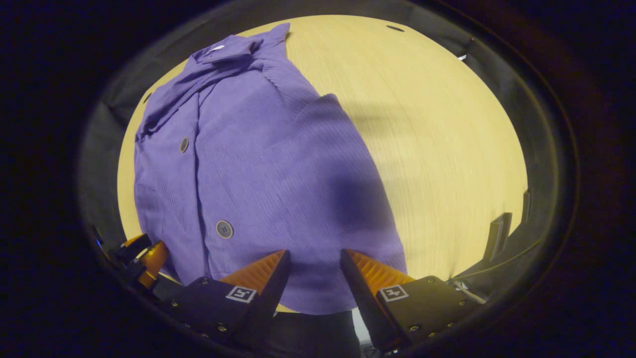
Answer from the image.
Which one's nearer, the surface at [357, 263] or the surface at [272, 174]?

The surface at [357, 263]

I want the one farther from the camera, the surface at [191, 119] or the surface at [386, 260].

The surface at [191, 119]

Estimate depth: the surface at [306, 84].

~0.13 metres

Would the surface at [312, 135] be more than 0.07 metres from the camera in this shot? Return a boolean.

True

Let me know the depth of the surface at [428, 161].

~0.13 metres

